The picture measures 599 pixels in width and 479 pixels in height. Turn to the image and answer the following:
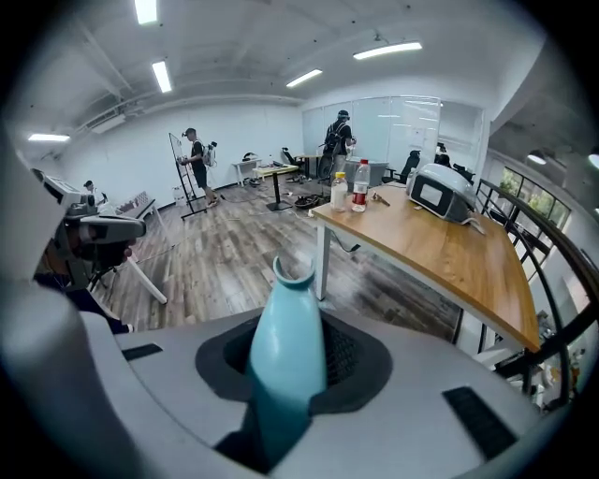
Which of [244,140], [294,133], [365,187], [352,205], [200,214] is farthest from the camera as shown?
[294,133]

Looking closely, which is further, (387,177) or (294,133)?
(294,133)

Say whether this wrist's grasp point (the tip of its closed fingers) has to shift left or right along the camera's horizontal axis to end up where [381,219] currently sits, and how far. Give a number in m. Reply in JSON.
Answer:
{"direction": "right", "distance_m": 0.366}

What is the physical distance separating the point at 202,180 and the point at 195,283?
2.304 metres

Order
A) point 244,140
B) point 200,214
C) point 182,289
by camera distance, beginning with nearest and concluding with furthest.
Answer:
point 182,289
point 200,214
point 244,140

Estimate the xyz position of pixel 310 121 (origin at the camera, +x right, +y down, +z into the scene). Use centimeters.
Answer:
(47.1, -415.1, 419.2)

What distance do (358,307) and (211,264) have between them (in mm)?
1562

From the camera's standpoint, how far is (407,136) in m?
2.255

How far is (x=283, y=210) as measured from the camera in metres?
2.496

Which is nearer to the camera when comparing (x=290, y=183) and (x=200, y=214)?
(x=200, y=214)

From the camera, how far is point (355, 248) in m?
1.425

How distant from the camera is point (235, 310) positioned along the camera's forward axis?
102.0 cm

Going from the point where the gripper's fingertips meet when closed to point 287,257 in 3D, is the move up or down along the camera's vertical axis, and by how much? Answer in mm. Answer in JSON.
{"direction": "down", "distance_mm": 162}

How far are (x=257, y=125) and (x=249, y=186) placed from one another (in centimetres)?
212.3

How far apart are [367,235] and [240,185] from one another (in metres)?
4.820

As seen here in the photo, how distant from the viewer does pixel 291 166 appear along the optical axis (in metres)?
2.182

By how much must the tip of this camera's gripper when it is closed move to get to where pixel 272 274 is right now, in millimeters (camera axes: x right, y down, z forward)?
(-226, 302, 1218)

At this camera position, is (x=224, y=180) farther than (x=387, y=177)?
Yes

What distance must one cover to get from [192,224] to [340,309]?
2779 mm

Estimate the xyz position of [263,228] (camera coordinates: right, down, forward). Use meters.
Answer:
(-0.491, -0.131, 2.032)

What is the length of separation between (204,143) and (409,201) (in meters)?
4.971

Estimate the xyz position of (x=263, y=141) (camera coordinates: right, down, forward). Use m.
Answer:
(-1.143, -3.277, 4.225)

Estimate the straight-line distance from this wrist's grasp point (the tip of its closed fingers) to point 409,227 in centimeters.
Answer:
60.2

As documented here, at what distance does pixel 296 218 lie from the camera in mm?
2227

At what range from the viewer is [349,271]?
4.213ft

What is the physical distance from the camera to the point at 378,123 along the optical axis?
2622 mm

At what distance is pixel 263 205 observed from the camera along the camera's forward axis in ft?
9.128
